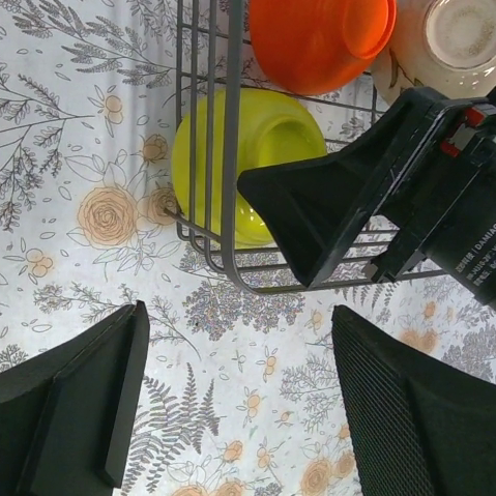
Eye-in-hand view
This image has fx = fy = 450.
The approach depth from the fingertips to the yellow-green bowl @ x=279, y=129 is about 15 cm.
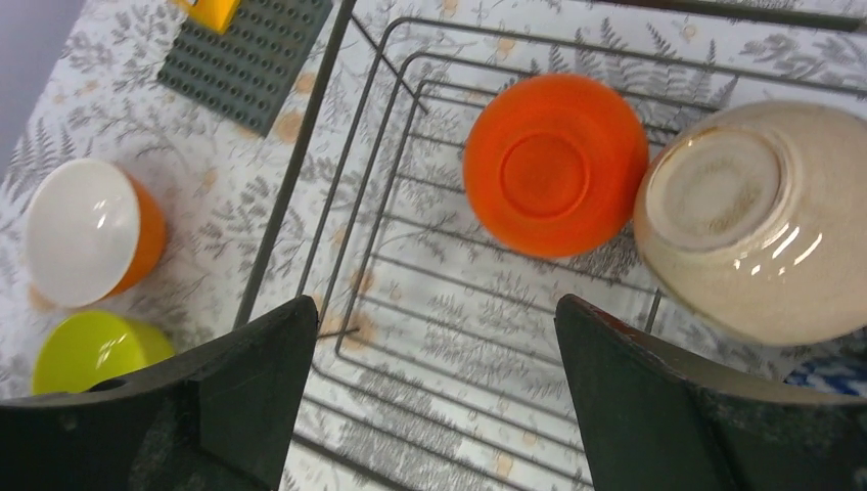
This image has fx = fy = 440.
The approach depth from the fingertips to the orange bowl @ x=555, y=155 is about 10 cm.
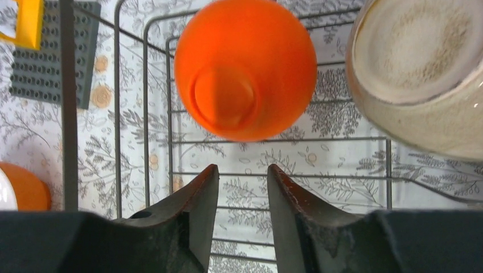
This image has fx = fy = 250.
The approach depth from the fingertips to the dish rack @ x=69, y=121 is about 3 cm.
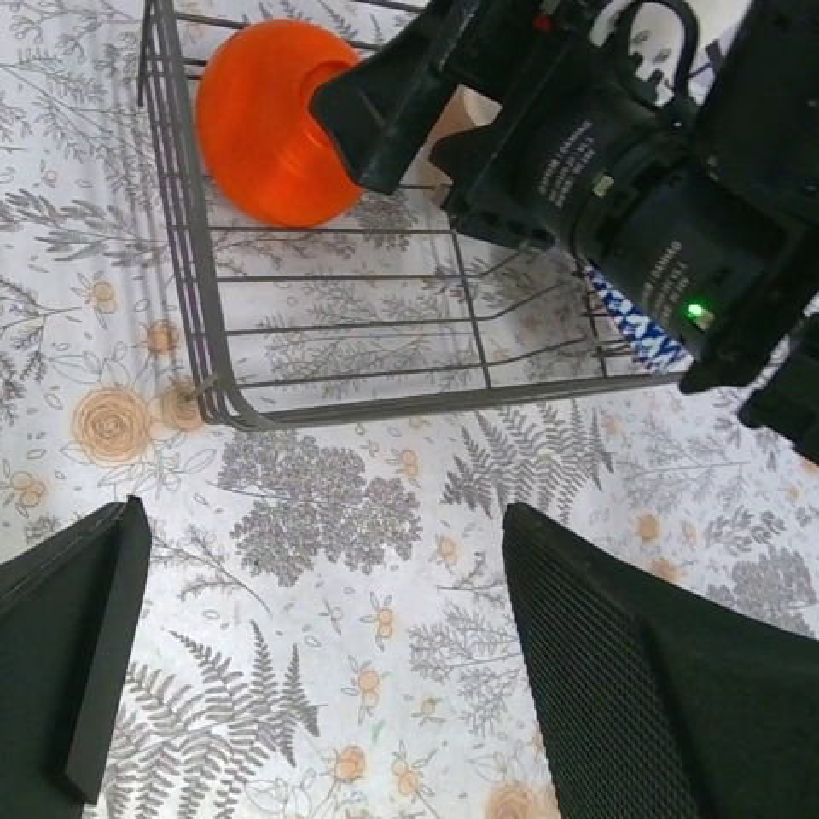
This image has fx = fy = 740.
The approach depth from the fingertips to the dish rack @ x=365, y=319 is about 26 cm.
